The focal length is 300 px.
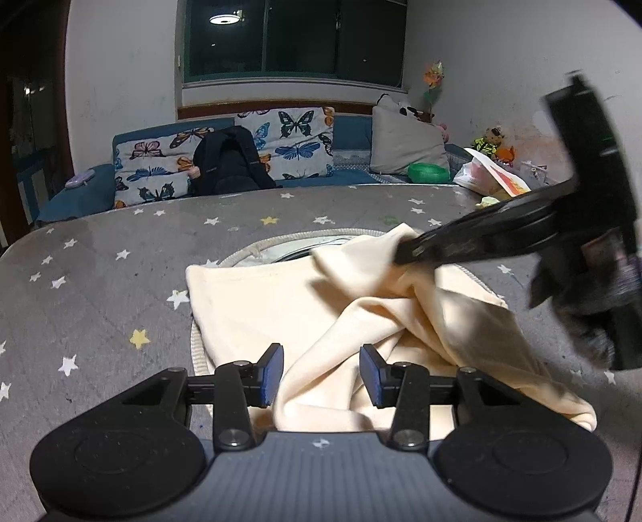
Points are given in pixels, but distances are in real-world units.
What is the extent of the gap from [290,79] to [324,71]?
1.311 feet

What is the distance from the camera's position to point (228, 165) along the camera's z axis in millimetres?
1260

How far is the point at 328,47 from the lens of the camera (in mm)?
2046

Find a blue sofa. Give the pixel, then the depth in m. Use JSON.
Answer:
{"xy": [81, 191], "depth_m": 0.933}

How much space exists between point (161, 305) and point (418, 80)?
2.84 m

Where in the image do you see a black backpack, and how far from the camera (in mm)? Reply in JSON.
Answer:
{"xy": [228, 164], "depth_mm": 1258}

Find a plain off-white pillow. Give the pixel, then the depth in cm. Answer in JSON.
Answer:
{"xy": [405, 140], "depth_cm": 174.1}

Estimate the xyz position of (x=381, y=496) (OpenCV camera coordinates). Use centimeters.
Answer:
(1.1, 4.0, 4.3)

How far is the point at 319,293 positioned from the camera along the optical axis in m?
0.27

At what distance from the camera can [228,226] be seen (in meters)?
0.38

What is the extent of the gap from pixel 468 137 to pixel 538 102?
0.68 m

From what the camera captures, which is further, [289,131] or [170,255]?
[289,131]

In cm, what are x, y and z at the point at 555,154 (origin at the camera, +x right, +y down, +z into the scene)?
(138.8, -72.3, 124.2)

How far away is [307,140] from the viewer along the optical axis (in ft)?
5.18

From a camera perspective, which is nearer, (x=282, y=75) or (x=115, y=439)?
(x=115, y=439)

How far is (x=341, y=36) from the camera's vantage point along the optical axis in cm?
201.1

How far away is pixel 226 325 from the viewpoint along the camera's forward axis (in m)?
0.23

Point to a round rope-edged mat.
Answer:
(289, 240)

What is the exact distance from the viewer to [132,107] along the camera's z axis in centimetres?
132.4

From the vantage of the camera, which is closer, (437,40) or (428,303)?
(428,303)

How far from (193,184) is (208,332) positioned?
1258 millimetres
